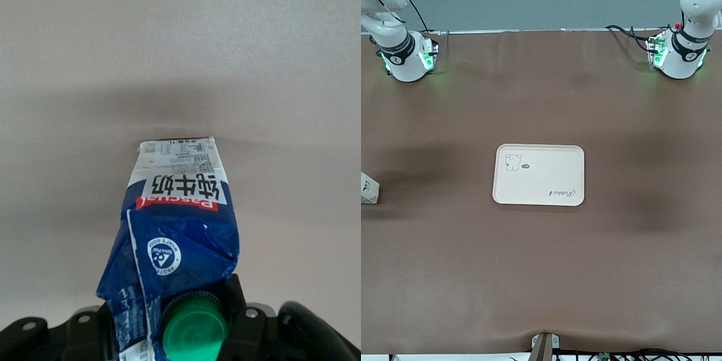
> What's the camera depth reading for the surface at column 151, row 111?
Estimated at 300 millimeters.
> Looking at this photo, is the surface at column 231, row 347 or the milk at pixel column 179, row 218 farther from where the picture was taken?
The milk at pixel column 179, row 218 is deeper.
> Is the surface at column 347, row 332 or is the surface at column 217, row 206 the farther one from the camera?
The more distant is the surface at column 347, row 332.
